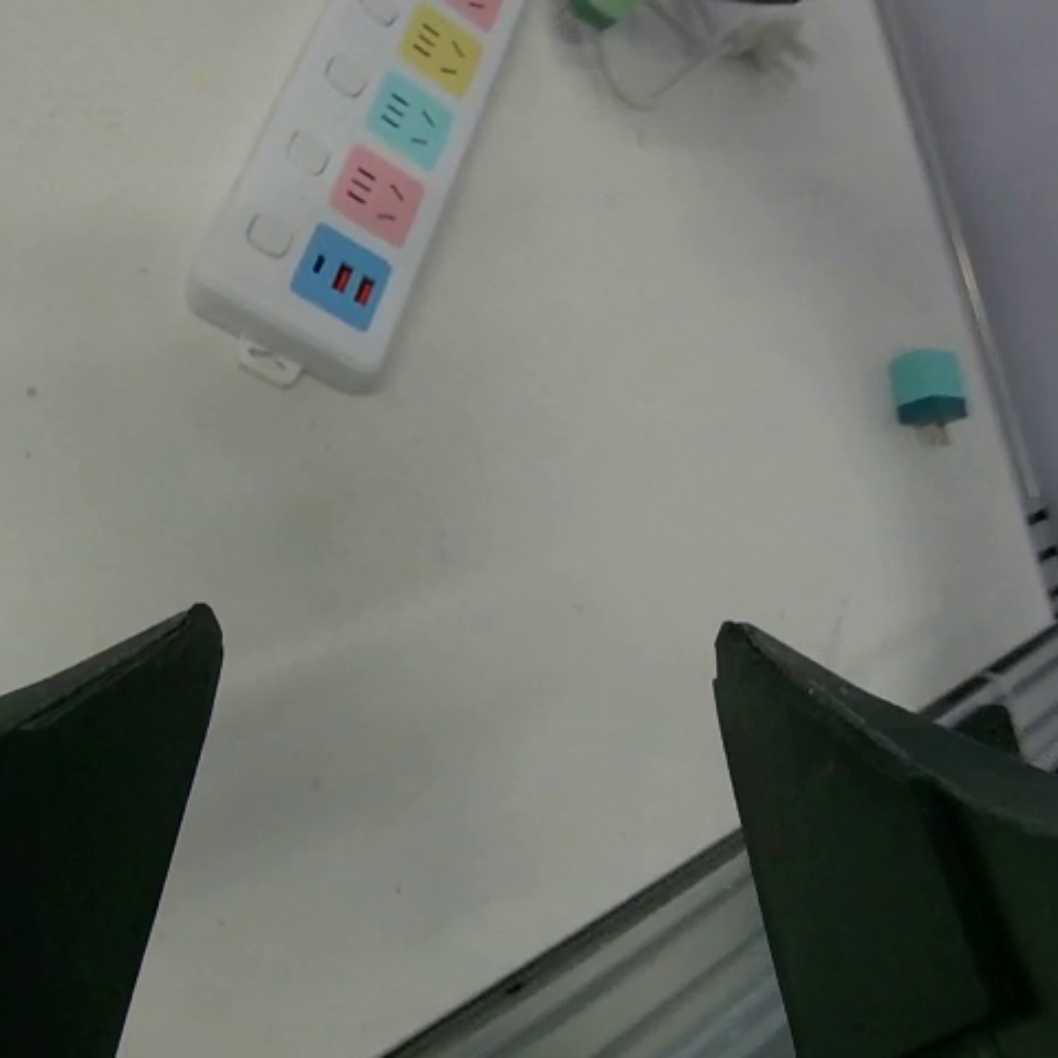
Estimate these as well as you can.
Operator: Where along the depth axis is the teal plug at pixel column 929, row 393, counting from the camera in metres?
Robot: 0.539 meters.
Operator: Width of the teal plug at pixel column 929, row 393 please. Use metres.
Robot: 0.042 meters.
